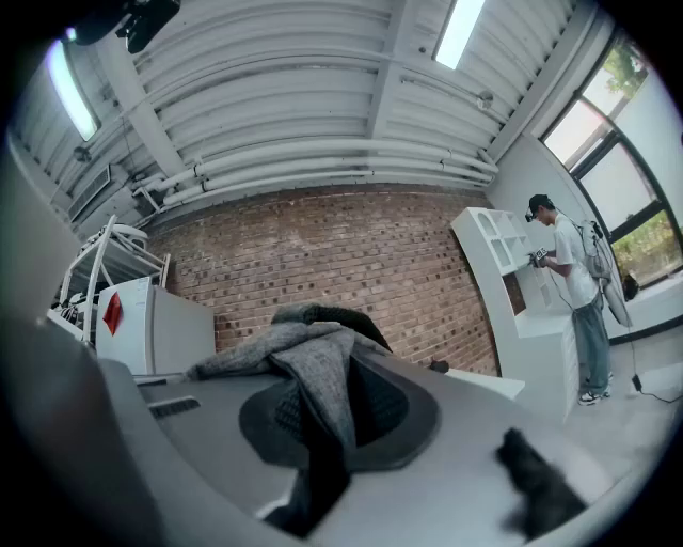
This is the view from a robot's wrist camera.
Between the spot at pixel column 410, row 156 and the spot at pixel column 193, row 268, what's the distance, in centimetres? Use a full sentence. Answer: The distance from the spot at pixel column 410, row 156 to the spot at pixel column 193, row 268 is 228 cm.
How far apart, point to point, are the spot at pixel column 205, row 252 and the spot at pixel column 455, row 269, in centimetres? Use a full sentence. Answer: Measured in 3D, the distance from the spot at pixel column 205, row 252 to the spot at pixel column 455, row 269 is 219 cm.
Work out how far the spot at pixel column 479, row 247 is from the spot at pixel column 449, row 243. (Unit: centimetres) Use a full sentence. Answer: Going straight from the spot at pixel column 479, row 247 to the spot at pixel column 449, row 243 covers 31 cm.
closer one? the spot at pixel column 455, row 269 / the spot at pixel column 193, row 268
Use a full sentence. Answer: Of the two, the spot at pixel column 455, row 269 and the spot at pixel column 193, row 268, the one nearest the camera is the spot at pixel column 193, row 268.
